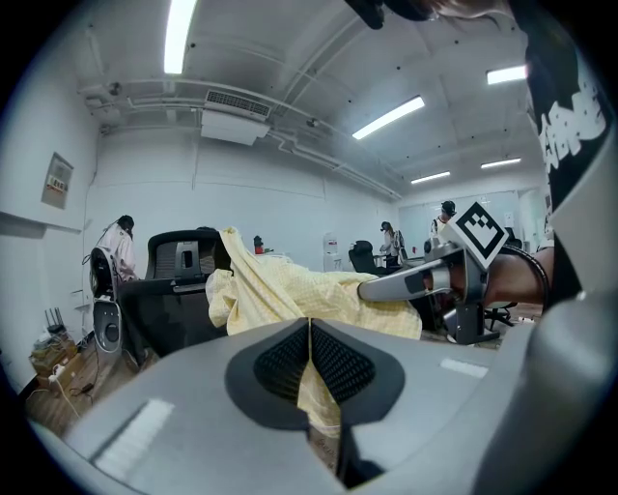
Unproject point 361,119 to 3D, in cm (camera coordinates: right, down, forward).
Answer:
(110.7, -264.9, 237.7)

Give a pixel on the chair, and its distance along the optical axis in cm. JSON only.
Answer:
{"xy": [179, 261], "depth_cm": 29.3}

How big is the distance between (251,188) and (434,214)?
5.612 meters

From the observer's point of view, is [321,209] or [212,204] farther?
[321,209]

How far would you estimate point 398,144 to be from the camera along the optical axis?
313.8 centimetres

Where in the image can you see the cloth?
[280,290]

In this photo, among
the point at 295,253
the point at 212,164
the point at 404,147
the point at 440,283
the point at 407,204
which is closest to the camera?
the point at 440,283

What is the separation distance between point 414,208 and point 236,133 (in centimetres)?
586.1

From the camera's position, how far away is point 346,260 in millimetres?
3695

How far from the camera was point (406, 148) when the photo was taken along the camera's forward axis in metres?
3.255

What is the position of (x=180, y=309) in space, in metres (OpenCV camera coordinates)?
(-0.401, 0.199, 0.348)

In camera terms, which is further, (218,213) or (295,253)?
(295,253)

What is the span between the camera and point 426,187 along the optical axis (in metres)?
4.253

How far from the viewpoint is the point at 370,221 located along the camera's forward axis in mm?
4437

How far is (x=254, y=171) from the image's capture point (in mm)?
2341

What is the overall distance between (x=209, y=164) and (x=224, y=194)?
0.569m

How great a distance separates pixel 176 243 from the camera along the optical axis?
32.8cm

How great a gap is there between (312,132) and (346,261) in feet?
9.942

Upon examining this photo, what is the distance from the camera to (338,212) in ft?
11.707
